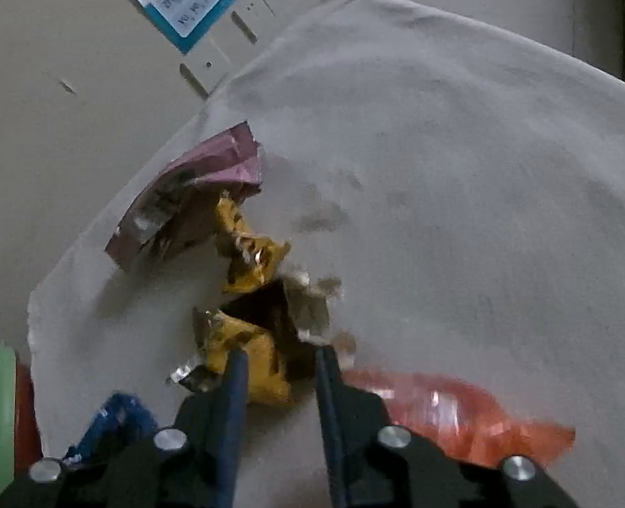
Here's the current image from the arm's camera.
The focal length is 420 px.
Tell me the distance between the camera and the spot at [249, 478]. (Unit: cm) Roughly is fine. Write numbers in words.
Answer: Twenty centimetres
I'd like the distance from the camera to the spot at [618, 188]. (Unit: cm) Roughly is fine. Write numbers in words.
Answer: Eighteen centimetres
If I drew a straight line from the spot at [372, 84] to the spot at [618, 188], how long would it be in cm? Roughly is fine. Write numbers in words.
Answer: Twenty centimetres
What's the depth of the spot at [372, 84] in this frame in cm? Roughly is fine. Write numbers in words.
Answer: Thirty-one centimetres
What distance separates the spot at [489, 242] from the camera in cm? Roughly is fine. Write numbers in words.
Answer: Twenty-one centimetres
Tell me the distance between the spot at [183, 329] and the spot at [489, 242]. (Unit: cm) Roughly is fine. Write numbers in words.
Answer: Twenty-one centimetres
